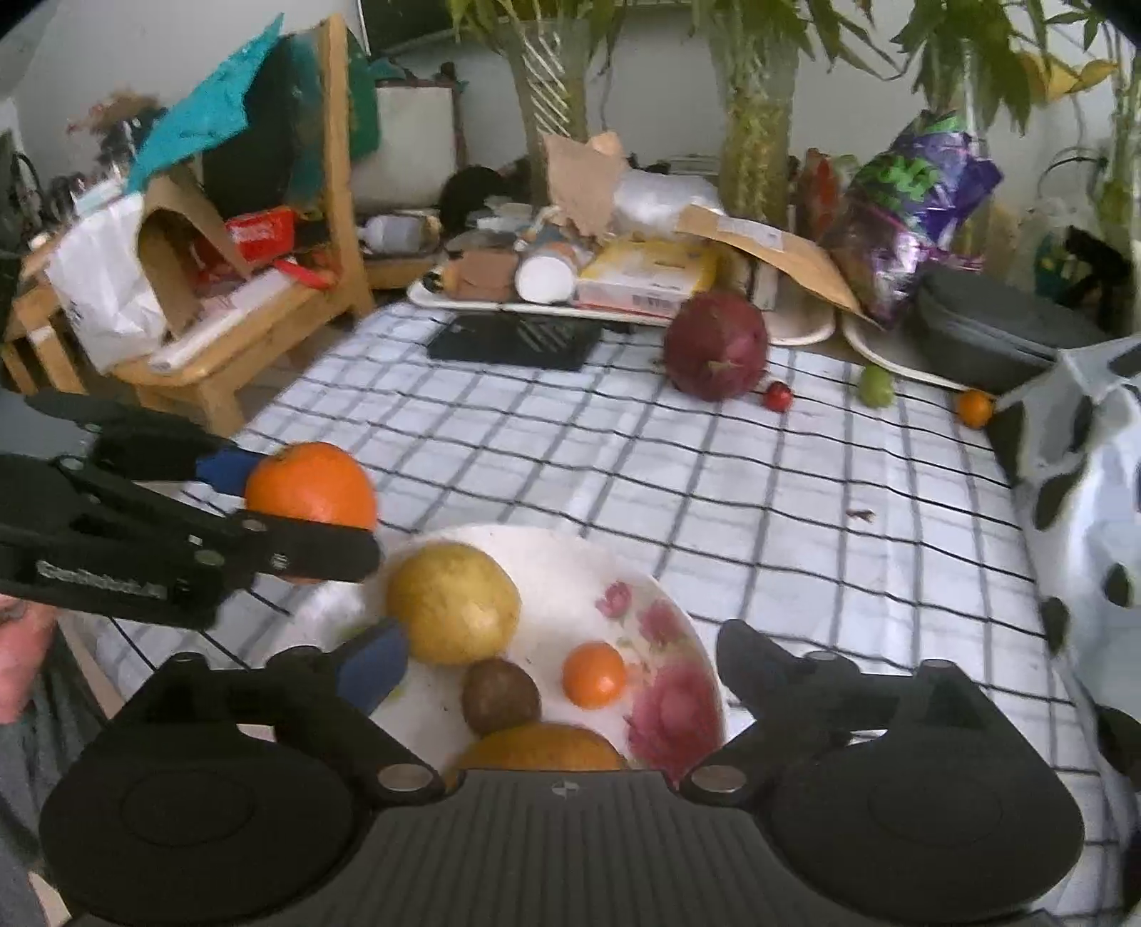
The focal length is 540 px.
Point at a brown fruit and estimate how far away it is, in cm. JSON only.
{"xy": [500, 696], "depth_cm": 19.7}
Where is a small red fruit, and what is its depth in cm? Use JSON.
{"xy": [778, 396], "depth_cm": 33.9}
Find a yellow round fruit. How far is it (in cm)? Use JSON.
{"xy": [453, 603], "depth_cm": 20.2}
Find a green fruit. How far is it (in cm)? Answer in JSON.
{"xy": [876, 386], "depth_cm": 33.3}
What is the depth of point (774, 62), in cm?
34.2
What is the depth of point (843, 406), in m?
0.344
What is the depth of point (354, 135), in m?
0.751
